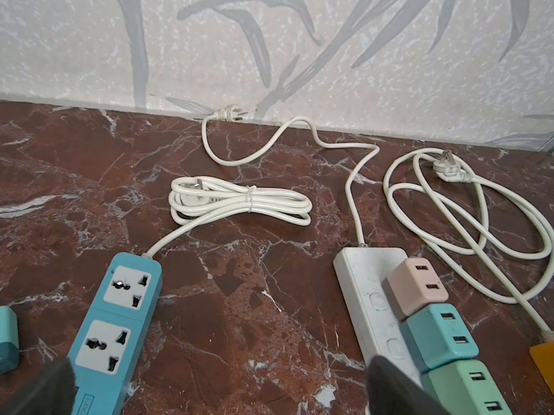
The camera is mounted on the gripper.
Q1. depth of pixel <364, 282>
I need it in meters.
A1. approx. 0.338 m

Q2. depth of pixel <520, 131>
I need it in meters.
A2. approx. 0.688 m

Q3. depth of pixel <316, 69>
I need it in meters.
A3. approx. 0.502 m

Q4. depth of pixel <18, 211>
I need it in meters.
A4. approx. 0.293 m

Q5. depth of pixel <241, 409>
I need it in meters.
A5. approx. 0.259 m

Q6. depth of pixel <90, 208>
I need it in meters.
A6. approx. 0.322 m

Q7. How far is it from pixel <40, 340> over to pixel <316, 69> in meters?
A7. approx. 0.494 m

